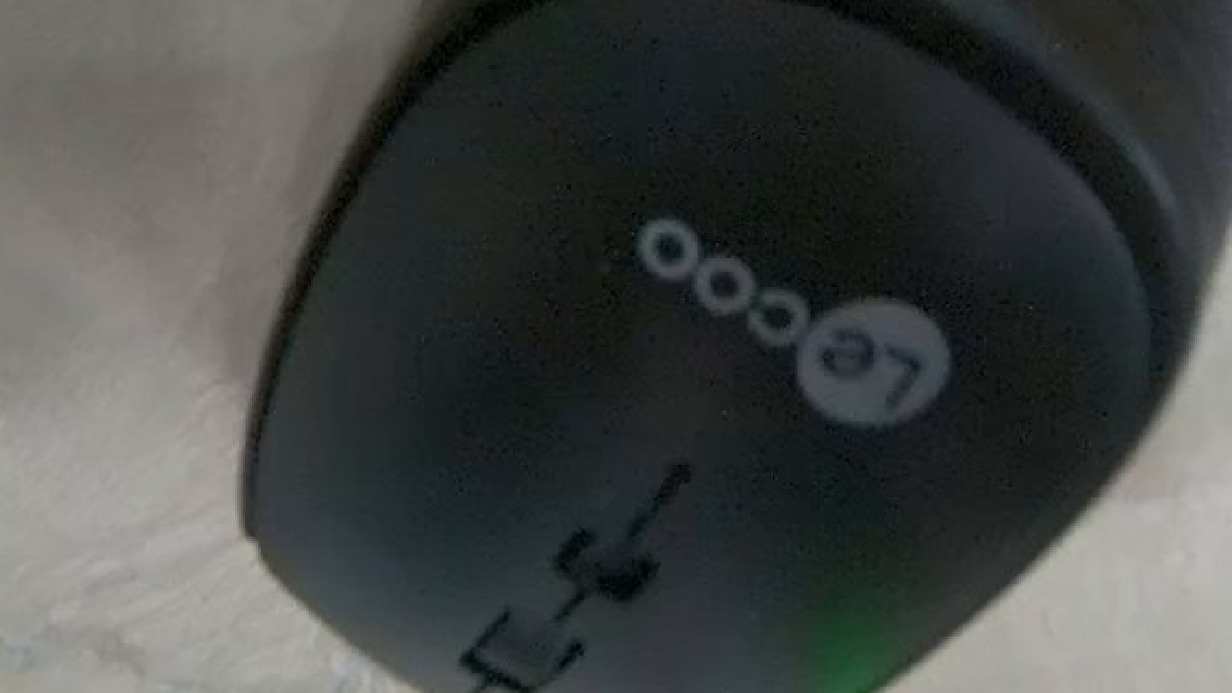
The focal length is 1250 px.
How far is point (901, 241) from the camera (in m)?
0.07
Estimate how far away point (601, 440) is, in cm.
8.3
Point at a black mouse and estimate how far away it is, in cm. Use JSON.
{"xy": [736, 317], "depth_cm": 7.6}
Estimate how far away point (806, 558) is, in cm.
8.4
